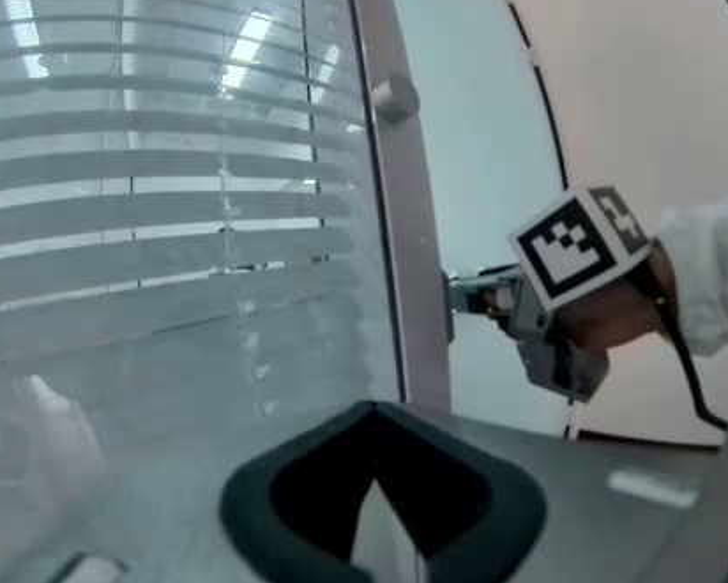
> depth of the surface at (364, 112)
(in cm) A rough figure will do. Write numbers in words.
Fifteen centimetres.
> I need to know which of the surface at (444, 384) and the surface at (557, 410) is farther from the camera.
The surface at (557, 410).
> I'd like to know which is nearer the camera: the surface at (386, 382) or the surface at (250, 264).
The surface at (250, 264).
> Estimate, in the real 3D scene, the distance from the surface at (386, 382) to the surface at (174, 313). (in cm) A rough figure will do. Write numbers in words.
Twelve centimetres.
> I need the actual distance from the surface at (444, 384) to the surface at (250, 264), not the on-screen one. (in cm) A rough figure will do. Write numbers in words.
Fifteen centimetres.
